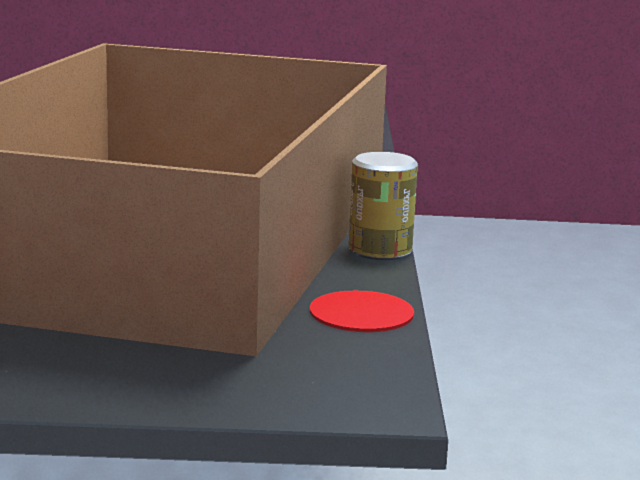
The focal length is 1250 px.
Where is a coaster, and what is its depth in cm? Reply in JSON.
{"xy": [361, 311], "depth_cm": 125.4}
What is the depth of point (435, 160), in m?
4.192
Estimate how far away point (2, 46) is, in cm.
414.5
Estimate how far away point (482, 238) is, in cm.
403.0
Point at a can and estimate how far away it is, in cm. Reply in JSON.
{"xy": [382, 205], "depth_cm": 139.6}
